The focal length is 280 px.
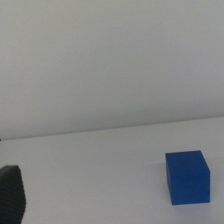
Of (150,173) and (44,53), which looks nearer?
(150,173)

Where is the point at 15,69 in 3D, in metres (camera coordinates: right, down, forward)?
(-0.201, -0.089, 0.599)

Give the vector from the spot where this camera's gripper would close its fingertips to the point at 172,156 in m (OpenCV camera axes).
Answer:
(0.075, 0.033, 0.268)

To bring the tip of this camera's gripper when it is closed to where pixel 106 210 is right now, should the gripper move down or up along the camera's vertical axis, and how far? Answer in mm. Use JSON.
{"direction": "down", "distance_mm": 104}

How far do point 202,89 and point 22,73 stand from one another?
1.276 feet

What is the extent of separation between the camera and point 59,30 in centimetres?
56.6

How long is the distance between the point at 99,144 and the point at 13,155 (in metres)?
0.167

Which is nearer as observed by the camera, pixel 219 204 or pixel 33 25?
pixel 219 204

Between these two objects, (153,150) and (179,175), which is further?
(153,150)

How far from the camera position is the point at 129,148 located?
51.8 centimetres

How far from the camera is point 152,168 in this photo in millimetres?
453

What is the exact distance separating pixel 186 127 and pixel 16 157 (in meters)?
0.337

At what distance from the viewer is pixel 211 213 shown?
351 millimetres

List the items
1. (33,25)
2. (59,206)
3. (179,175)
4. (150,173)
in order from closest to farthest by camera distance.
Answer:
(179,175)
(59,206)
(150,173)
(33,25)

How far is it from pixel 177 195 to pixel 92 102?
1.061 ft

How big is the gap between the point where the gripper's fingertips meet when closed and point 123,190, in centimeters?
30.8

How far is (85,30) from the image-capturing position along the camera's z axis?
565 millimetres

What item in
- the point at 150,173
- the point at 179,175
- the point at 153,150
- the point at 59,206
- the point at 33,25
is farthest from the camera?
the point at 33,25

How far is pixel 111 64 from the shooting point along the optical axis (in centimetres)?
59.2

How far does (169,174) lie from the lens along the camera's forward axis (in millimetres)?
364

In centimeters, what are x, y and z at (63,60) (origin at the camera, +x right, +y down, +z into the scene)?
(-10.1, -10.7, 59.0)

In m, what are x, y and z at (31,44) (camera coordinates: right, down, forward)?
(-0.162, -0.137, 0.578)

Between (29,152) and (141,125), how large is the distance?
0.823 feet

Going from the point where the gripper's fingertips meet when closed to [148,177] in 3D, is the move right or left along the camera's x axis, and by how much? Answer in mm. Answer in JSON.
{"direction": "right", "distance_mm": 48}

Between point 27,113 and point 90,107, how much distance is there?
0.142 metres

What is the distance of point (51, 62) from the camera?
1.945 feet

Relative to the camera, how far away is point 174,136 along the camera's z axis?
536 millimetres
